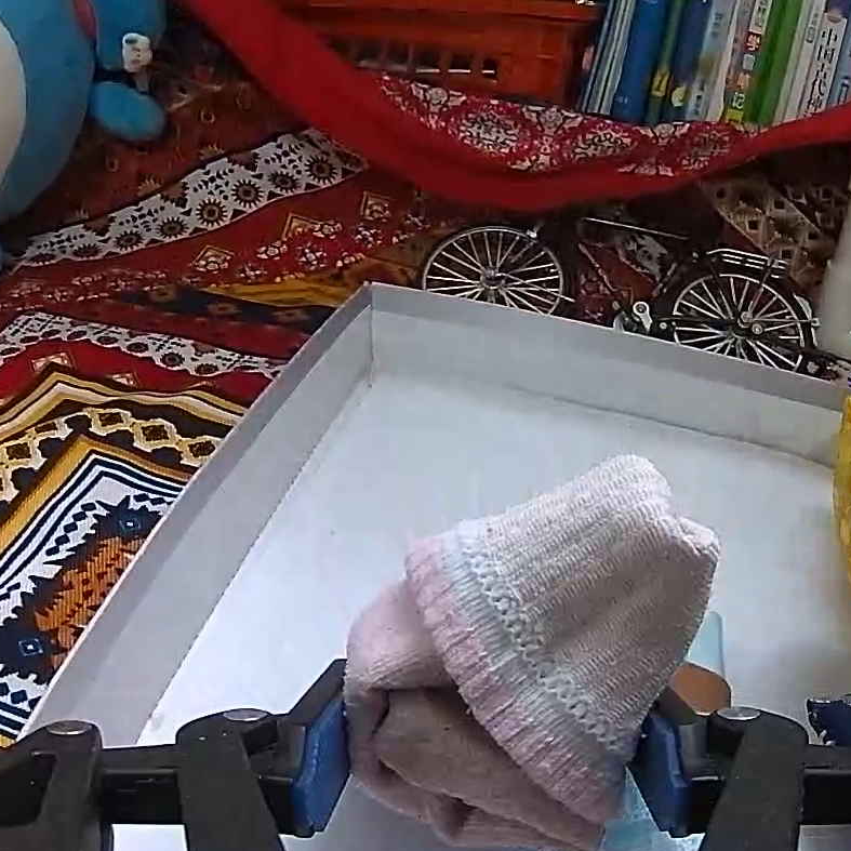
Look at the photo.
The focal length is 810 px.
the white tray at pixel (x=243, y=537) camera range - 0.210 m.
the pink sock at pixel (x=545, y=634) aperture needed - 0.046 m.
